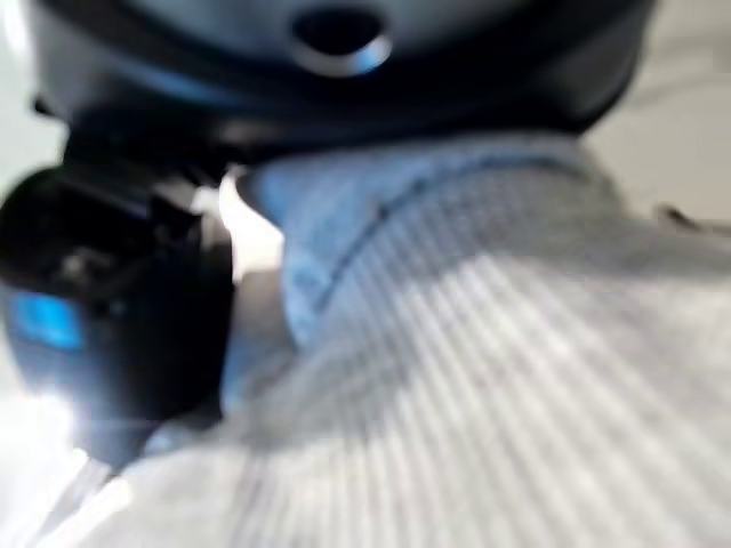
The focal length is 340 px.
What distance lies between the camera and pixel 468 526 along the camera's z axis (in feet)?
0.15

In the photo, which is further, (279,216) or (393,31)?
(279,216)

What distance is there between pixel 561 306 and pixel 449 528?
0.03m

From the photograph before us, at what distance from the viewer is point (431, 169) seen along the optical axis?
0.05m

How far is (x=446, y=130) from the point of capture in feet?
0.17

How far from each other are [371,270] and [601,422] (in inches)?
1.28

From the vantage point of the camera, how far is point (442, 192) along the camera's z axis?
52 mm

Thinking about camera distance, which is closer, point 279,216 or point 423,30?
point 423,30

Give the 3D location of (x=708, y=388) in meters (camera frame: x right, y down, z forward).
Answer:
(0.033, 0.010, 0.033)

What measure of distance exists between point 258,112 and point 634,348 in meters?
0.06

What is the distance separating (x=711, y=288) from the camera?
4.1cm

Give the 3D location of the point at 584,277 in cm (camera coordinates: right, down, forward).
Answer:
(2.9, -0.1, 4.7)

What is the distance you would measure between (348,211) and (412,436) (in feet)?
0.12

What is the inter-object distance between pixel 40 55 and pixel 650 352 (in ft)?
0.26

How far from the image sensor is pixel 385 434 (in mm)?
56

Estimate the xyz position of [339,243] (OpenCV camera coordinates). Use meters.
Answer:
(-0.004, -0.007, 0.053)

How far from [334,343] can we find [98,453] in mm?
40

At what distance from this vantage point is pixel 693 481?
0.03m

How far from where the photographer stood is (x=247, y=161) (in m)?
0.06

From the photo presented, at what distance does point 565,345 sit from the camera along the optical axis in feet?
0.13
